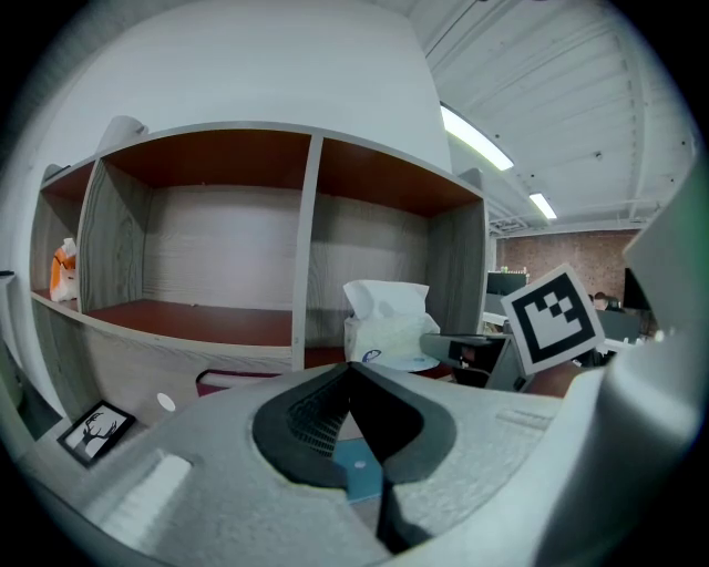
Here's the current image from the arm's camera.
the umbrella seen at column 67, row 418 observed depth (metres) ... No umbrella in this image
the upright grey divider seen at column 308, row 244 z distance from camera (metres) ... 0.136
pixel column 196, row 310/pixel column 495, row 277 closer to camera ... pixel column 196, row 310
